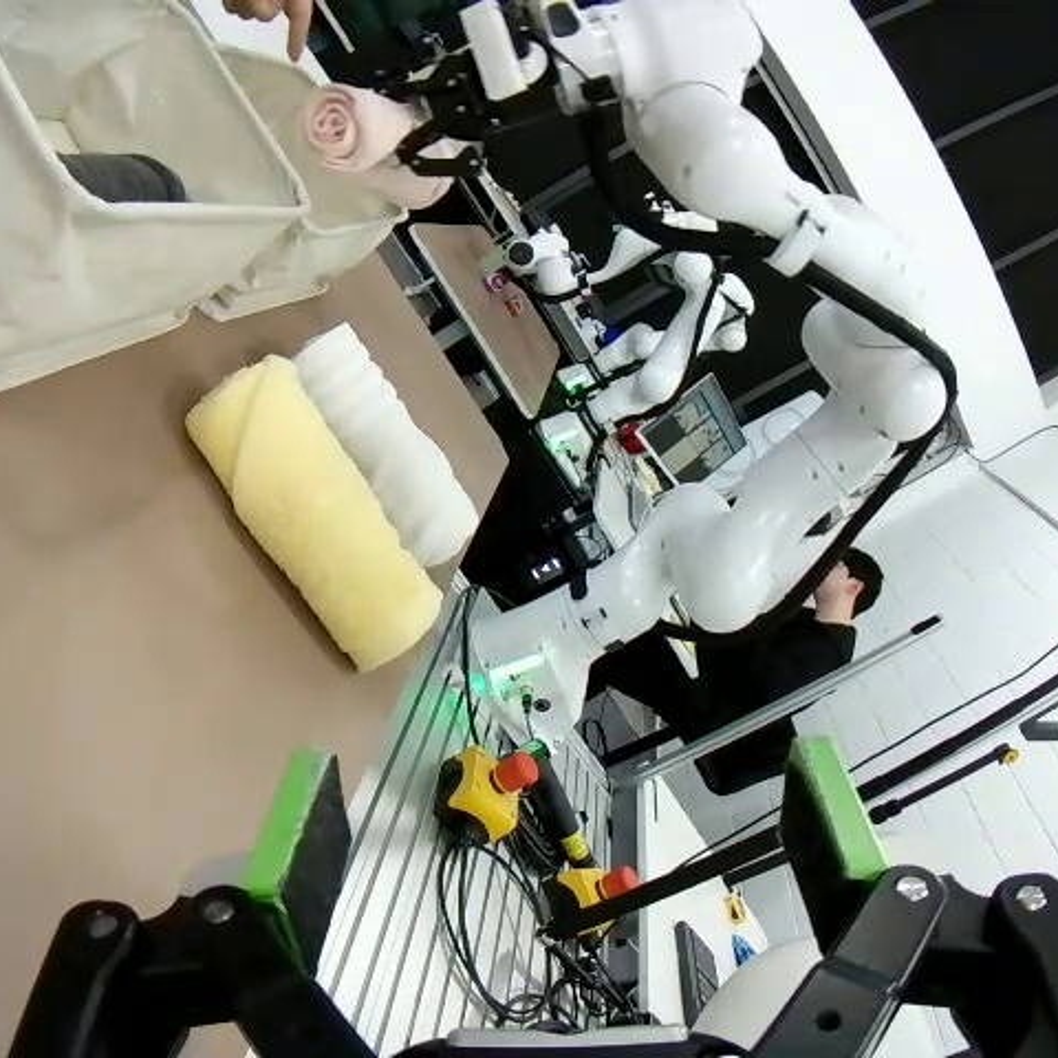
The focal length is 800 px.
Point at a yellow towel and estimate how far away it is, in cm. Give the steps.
Location: (316, 508)
Opposite edges: (224, 379), (402, 652)
Span in pixels = sqrt((402 - 224)^2 + (652 - 379)^2) = 326 px
Real span ≈ 21.3 cm
Depth = focal length * real span / span in pixels = 800 * 21.3 / 326 = 52.3 cm
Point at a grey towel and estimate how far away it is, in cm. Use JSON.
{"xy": [126, 179], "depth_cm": 40.7}
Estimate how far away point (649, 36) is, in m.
0.540
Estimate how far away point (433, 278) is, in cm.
196.4
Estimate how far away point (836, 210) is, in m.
0.620
